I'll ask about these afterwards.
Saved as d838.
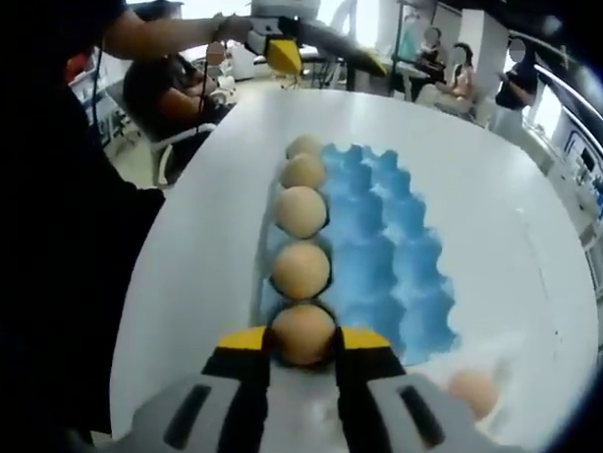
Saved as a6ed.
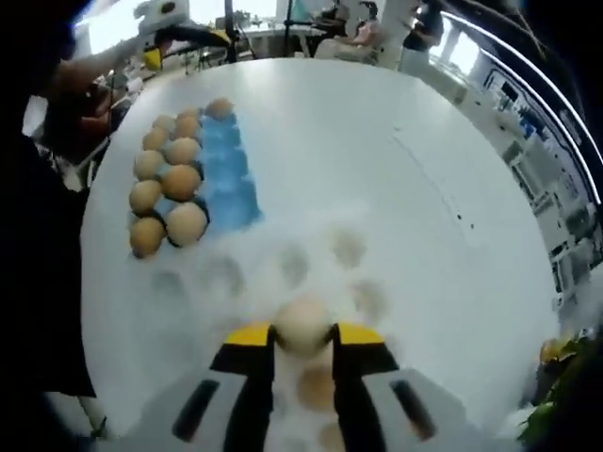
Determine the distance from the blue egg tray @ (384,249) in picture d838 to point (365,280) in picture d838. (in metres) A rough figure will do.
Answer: approx 0.03 m
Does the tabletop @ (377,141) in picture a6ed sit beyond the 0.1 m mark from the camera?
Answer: Yep.
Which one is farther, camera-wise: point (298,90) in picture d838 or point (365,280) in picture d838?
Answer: My answer is point (298,90) in picture d838.
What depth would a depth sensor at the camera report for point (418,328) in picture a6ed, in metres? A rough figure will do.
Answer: Its depth is about 0.16 m.
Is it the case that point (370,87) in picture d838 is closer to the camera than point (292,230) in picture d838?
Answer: Nope.
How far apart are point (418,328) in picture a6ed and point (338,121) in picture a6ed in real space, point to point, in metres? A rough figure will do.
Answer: My estimate is 0.32 m.
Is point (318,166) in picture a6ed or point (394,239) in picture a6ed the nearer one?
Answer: Point (394,239) in picture a6ed is nearer.
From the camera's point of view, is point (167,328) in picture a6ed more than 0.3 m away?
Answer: Nope.
